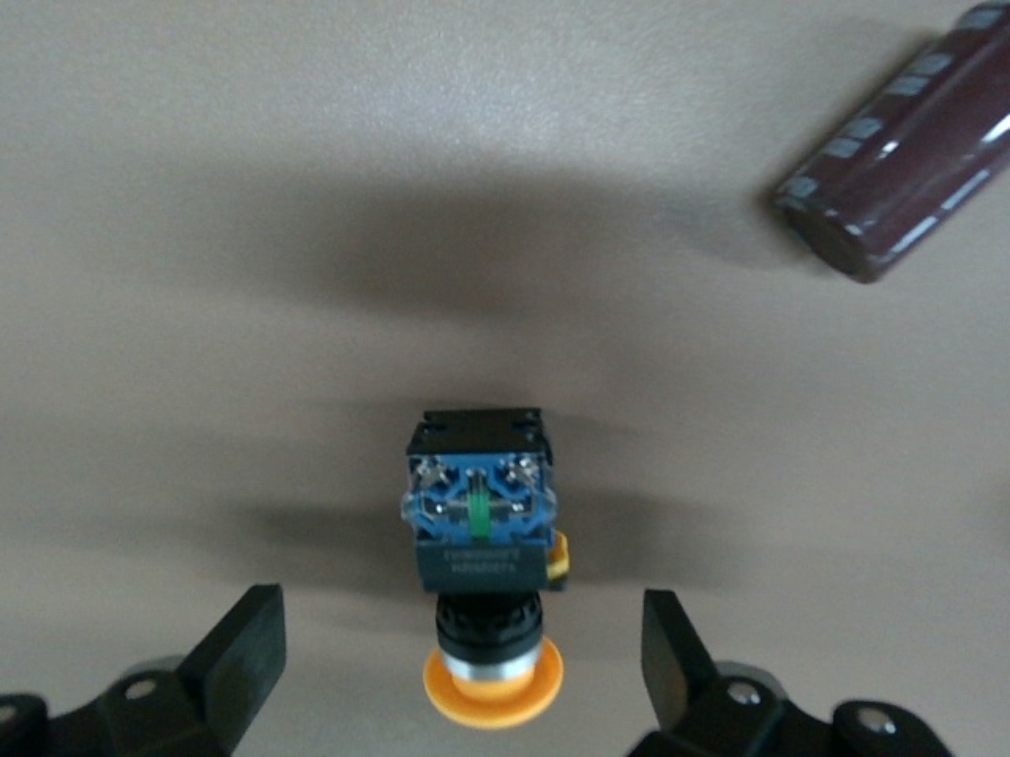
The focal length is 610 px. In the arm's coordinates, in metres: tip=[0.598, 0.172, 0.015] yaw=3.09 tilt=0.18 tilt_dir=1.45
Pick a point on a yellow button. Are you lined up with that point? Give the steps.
Yellow button: pixel (478, 574)
Where the gripper would land: (468, 603)
Gap right in the picture ≈ 0.004 m
Gap up in the picture ≈ 0.015 m
Picture right, in the arm's axes = (cos(yaw), sin(yaw)) = (cos(3.09), sin(3.09)) = (-0.999, 0.052)
Picture up, in the arm's axes = (-sin(yaw), cos(yaw)) = (-0.052, -0.999)
Move = gap right × picture right + gap up × picture up = 0.004 × (-0.999, 0.052) + 0.015 × (-0.052, -0.999) = (-0.005, -0.015) m
Target = tip + move = (0.598, 0.172) + (-0.005, -0.015) = (0.593, 0.157) m
Length of the move = √((-0.005)² + (-0.015)²) = 0.016 m
Lined up (within 0.02 m)? 0.016 < 0.02, so yes
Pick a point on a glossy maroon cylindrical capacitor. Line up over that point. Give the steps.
Glossy maroon cylindrical capacitor: pixel (900, 166)
Where the gripper would land: (468, 603)
Gap right in the picture ≈ 0.090 m
Gap up in the picture ≈ 0.110 m
Picture right, in the arm's axes = (cos(yaw), sin(yaw)) = (cos(3.09), sin(3.09)) = (-0.999, 0.052)
Picture up, in the arm's axes = (-sin(yaw), cos(yaw)) = (-0.052, -0.999)
Move = gap right × picture right + gap up × picture up = 0.090 × (-0.999, 0.052) + 0.110 × (-0.052, -0.999) = (-0.096, -0.105) m
Target = tip + move = (0.598, 0.172) + (-0.096, -0.105) = (0.502, 0.067) m
Length of the move = √((-0.096)² + (-0.105)²) = 0.142 m
Already lined up (within 0.02 m)? 0.142 ≥ 0.02, so no
